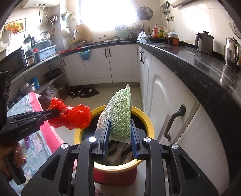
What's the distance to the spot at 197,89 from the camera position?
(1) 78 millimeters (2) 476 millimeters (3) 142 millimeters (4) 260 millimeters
(1)

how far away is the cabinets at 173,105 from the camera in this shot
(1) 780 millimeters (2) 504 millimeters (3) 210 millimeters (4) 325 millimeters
(3)

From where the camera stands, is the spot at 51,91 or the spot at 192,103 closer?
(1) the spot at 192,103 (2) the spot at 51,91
(1)

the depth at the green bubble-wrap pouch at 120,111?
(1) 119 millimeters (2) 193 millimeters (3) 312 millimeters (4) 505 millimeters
(1)

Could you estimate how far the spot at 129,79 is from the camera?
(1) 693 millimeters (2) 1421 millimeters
(2)

